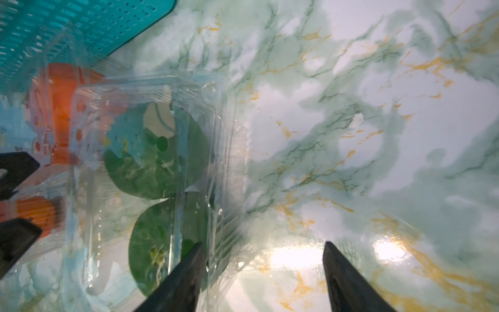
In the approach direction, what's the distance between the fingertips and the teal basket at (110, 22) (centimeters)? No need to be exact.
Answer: About 16 centimeters, forward only.
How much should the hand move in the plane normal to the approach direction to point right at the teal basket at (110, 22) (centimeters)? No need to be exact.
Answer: Move the gripper 16 centimeters to the left and 12 centimeters up.
